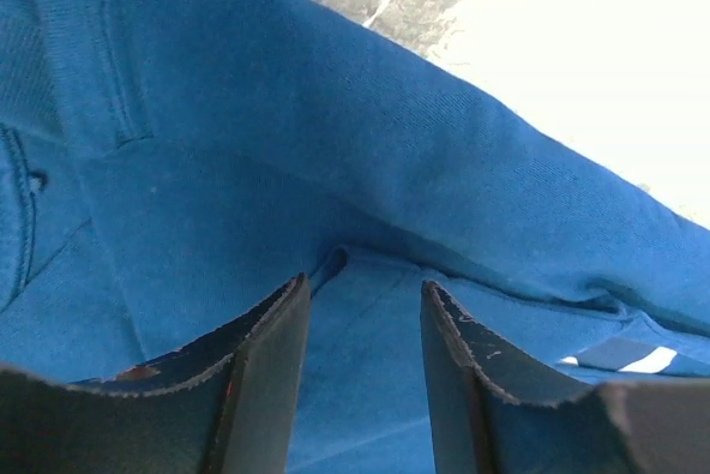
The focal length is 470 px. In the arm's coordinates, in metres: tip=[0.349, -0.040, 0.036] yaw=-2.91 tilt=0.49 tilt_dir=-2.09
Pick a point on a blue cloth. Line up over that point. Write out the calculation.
Blue cloth: at (214, 139)
Going straight down, the gripper lands at: (350, 264)
Error right in the picture ~ -0.037 m
Error up in the picture ~ 0.049 m
Picture right, in the arm's axes = (cos(yaw), sin(yaw)) = (cos(-2.91), sin(-2.91)) = (-0.973, -0.230)
Picture up, in the arm's axes = (-sin(yaw), cos(yaw)) = (0.230, -0.973)
Move = error right * picture right + error up * picture up = -0.037 * (-0.973, -0.230) + 0.049 * (0.230, -0.973) = (0.047, -0.039) m
New position = tip + move = (0.349, -0.040) + (0.047, -0.039) = (0.396, -0.079) m
Length of the move = sqrt(0.047**2 + (-0.039)**2) = 0.061 m
Lined up before moving (within 0.02 m)? 0.061 >= 0.02, so no
